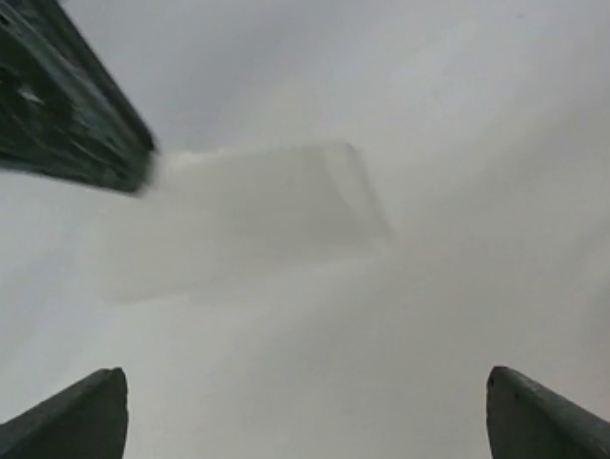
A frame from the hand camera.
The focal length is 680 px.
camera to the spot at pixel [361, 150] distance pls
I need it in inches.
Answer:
19.6 inches
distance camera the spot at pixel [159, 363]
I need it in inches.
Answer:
17.9 inches
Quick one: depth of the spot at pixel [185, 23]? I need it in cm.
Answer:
59.7 centimetres
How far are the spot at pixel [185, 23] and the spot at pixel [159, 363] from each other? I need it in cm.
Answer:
29.9 centimetres
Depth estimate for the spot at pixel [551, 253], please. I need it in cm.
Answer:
43.1 centimetres
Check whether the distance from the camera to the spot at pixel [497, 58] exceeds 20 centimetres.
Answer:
yes
